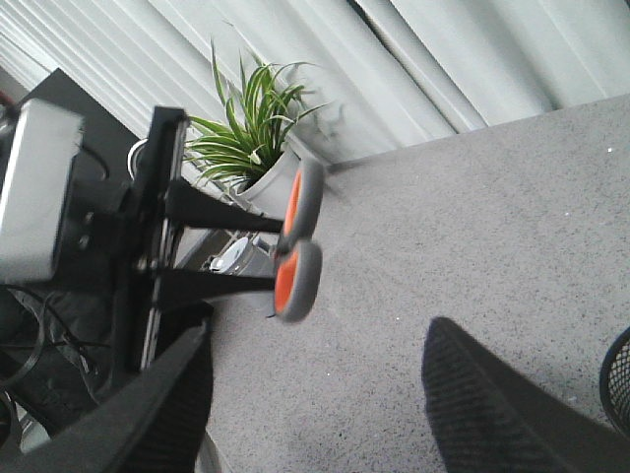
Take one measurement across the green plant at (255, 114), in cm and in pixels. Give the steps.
Real size ≈ 28.6 cm
Endpoints: (242, 184), (266, 64)
Size in the image = √((266 - 242)² + (184 - 64)²) = 122 px
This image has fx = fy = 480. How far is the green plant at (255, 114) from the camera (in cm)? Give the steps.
Depth = focal length × real size / size in the image = 480 × 28.6 / 122 = 112.5 cm
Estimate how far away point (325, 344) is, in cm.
68.3
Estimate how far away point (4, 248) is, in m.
0.19
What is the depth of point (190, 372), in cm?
9.4
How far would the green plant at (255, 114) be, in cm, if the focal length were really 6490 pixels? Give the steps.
Depth = focal length × real size / size in the image = 6490 × 28.6 / 122 = 1521.4 cm
